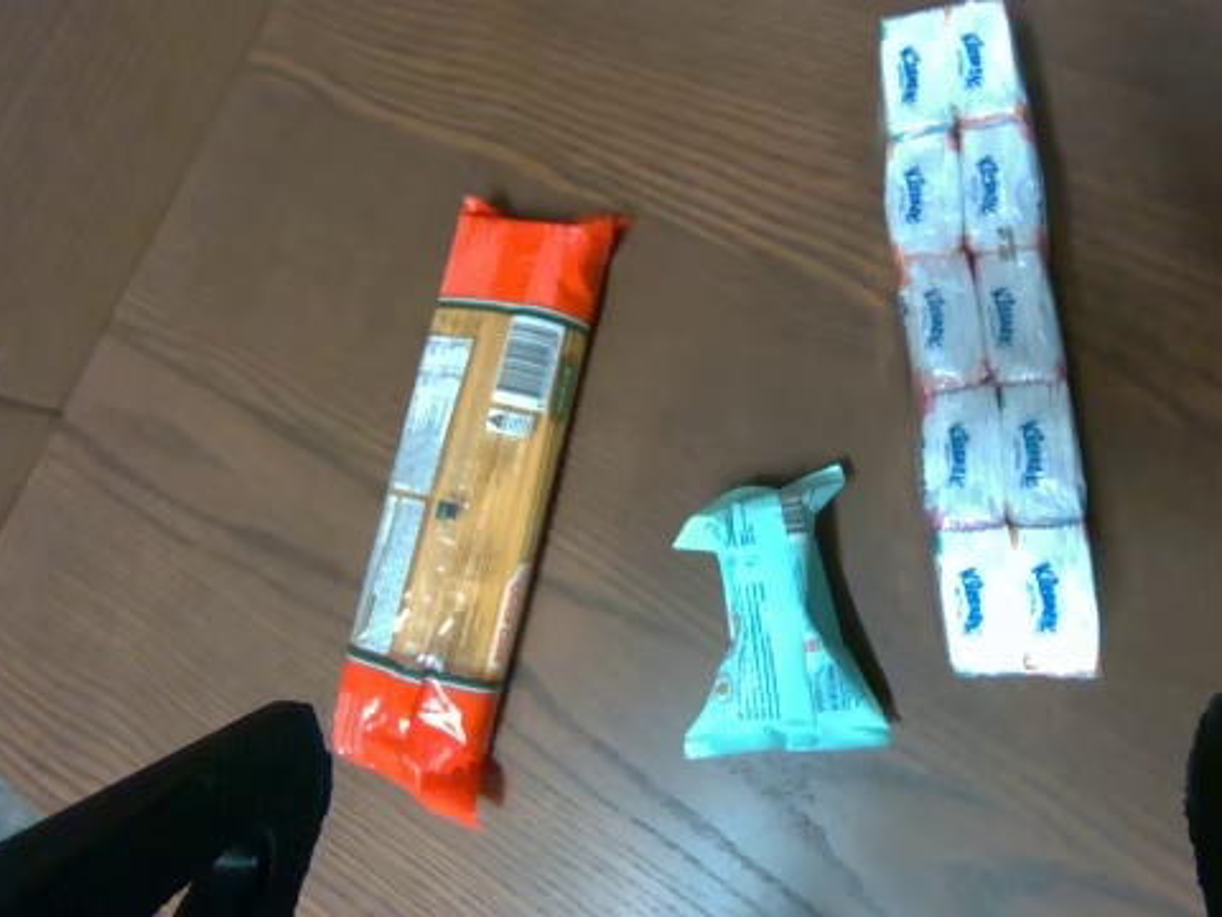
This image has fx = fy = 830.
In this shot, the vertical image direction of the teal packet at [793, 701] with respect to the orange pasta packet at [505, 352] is down.
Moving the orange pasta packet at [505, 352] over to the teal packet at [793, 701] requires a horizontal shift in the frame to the right.
